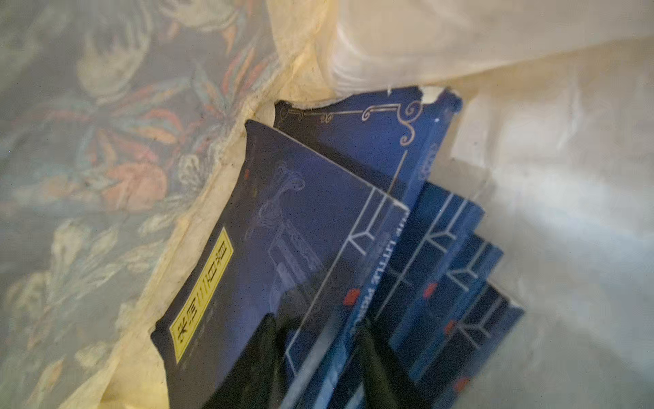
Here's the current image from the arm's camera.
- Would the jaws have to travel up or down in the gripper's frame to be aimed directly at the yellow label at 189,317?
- down
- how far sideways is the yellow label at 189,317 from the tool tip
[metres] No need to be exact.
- left 0.08 metres
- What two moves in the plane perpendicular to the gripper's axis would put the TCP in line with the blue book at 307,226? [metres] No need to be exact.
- left 0.01 metres and up 0.04 metres
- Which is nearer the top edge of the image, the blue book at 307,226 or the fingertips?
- the blue book at 307,226
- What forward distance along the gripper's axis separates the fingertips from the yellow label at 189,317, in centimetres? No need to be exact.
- 3 centimetres
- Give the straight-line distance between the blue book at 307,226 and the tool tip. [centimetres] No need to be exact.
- 4 centimetres
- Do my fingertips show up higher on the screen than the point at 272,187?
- no
